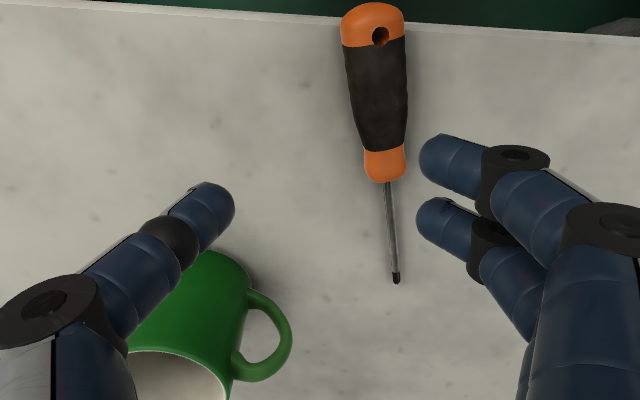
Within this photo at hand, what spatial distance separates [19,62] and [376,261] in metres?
0.272

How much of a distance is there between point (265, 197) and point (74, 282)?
0.612 feet

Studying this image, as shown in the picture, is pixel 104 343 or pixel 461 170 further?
pixel 461 170

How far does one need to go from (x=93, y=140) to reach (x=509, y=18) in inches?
37.90

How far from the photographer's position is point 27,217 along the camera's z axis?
0.920 ft

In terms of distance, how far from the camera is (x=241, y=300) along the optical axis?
10.83 inches

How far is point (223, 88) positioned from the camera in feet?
0.751

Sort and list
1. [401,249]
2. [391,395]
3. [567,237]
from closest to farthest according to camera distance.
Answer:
[567,237]
[401,249]
[391,395]

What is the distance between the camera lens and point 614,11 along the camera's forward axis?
0.874 metres

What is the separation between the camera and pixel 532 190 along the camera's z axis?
0.271ft

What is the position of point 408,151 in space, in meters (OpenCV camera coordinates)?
(0.059, -0.032, 0.248)

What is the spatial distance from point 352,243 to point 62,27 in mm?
231

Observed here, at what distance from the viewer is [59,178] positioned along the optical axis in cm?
26.3

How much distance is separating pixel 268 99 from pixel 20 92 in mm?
156

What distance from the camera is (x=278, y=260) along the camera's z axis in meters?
0.297

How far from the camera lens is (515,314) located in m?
0.090

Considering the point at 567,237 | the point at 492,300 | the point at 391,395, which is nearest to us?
the point at 567,237

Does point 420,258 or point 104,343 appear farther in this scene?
point 420,258

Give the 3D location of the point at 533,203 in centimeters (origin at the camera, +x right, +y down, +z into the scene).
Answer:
(4.6, 0.1, 8.1)

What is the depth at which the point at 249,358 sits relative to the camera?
359mm

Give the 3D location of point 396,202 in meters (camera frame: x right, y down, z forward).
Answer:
(0.055, 0.002, 0.268)

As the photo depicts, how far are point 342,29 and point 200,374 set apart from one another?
254 mm

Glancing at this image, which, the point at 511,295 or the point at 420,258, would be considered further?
the point at 420,258
